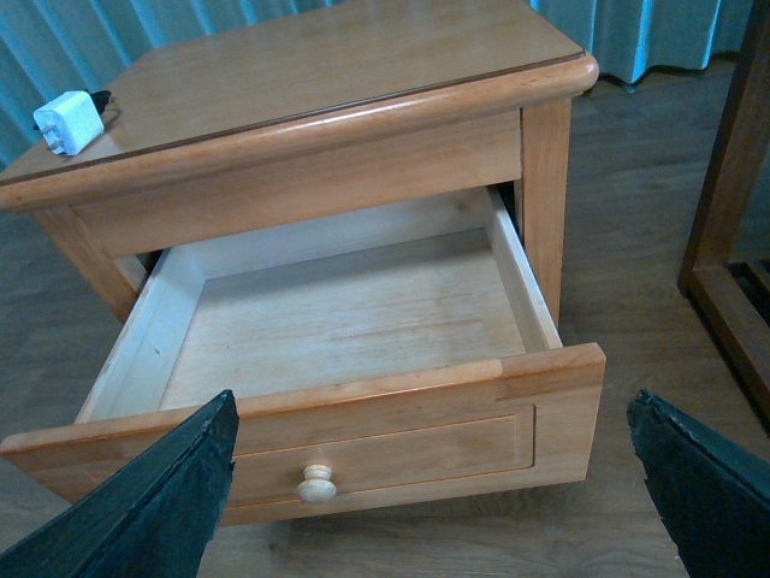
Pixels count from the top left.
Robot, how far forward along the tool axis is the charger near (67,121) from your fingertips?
Around 0.330 metres to go.
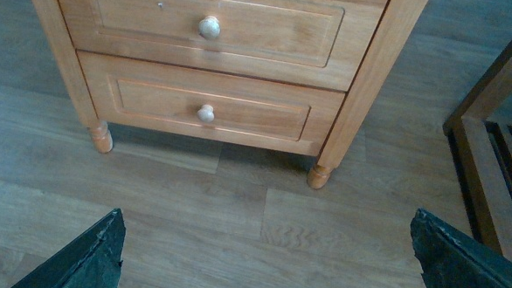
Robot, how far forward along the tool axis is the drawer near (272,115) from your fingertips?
Around 0.386 metres to go.
